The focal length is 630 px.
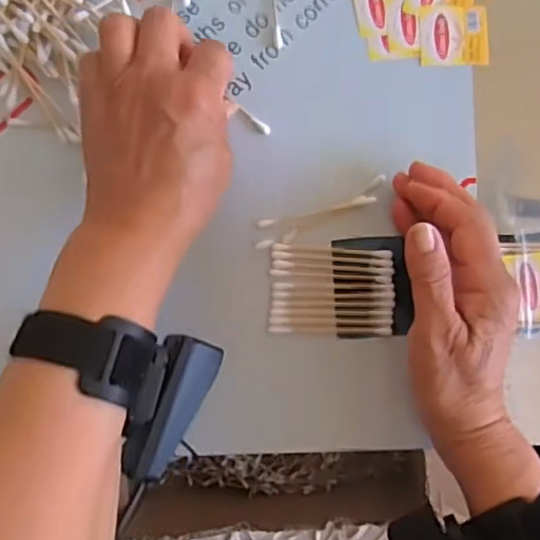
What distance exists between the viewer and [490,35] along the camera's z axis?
37.4 cm

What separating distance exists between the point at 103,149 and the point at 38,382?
0.12m

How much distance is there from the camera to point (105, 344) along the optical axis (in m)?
0.29

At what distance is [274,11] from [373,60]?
0.07 metres

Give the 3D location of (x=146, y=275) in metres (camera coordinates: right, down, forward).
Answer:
(-0.058, 0.002, 0.305)

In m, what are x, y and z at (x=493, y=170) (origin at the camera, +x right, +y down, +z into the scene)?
(0.138, -0.062, 0.376)

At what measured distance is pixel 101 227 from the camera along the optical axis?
0.31 metres

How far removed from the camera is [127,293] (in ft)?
0.97

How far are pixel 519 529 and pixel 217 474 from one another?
0.54 metres

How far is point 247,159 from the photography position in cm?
38.4

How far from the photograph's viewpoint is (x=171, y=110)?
1.009ft

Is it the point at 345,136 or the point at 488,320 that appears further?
the point at 345,136

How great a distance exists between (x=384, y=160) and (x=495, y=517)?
0.20 m

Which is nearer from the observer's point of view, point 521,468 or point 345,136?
point 521,468

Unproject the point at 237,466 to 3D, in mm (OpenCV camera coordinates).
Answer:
(-36, 229, 779)

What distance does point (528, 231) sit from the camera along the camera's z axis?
369 millimetres

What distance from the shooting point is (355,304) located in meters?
0.38

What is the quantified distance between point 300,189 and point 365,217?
0.143 ft

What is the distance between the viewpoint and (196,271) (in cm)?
38.3

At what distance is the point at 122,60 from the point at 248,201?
110 mm

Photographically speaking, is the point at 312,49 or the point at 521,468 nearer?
the point at 521,468
